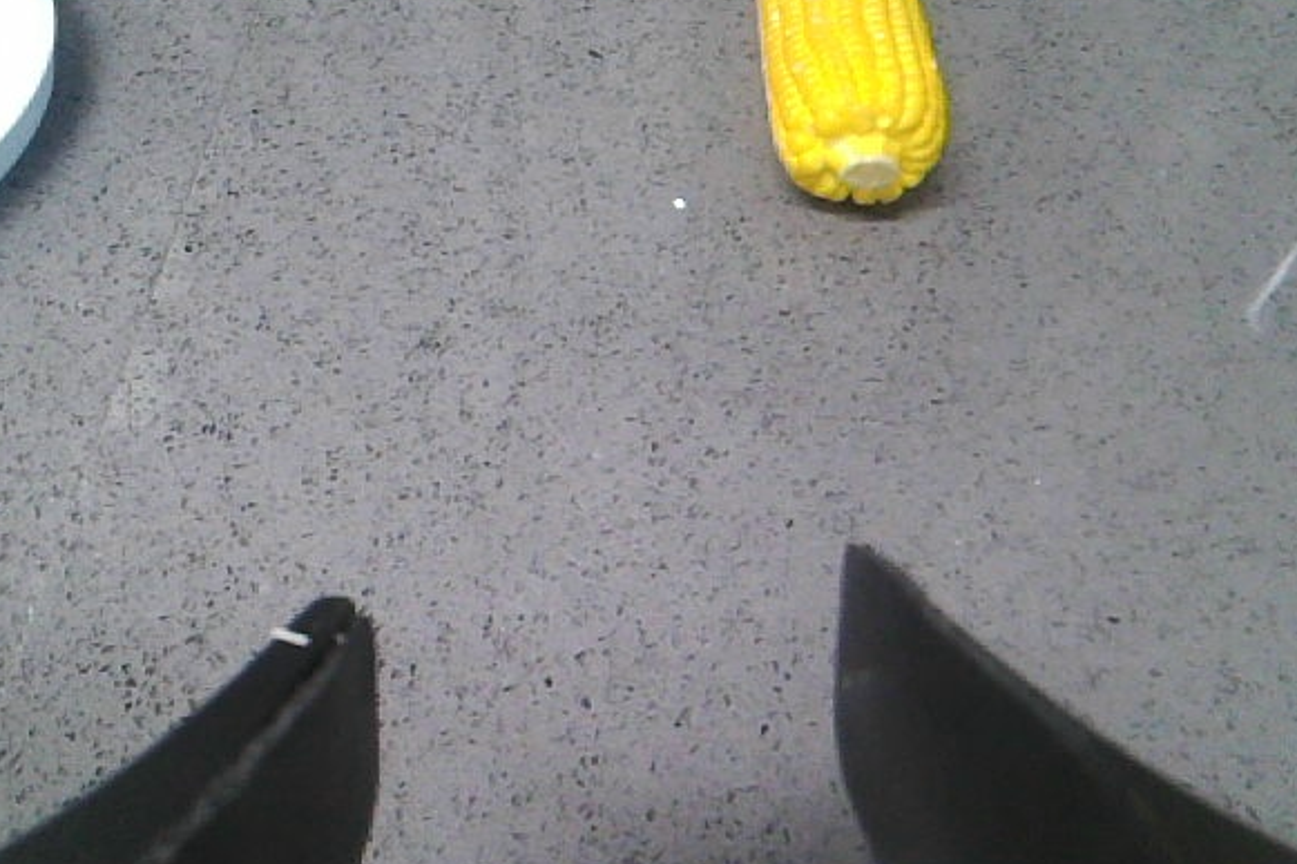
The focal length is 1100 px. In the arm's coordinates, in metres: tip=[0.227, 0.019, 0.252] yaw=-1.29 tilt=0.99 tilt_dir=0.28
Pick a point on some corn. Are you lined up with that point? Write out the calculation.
Corn: at (849, 54)
Where the gripper would land, going straight down: below the image
Offset right in the image ≈ 0.073 m
Offset up in the image ≈ 0.223 m
Image right, in the arm's axes = (cos(yaw), sin(yaw)) = (cos(-1.29), sin(-1.29)) = (0.277, -0.961)
Image up, in the arm's axes = (-sin(yaw), cos(yaw)) = (0.961, 0.277)
Move = offset right · image right + offset up · image up = 0.073 · (0.277, -0.961) + 0.223 · (0.961, 0.277) = (0.235, -0.008) m
Target = tip + move = (0.227, 0.019) + (0.235, -0.008) = (0.462, 0.011) m
Length of the move = √(0.235² + (-0.008)²) = 0.235 m
Lined up (within 0.02 m)? 0.235 ≥ 0.02, so no
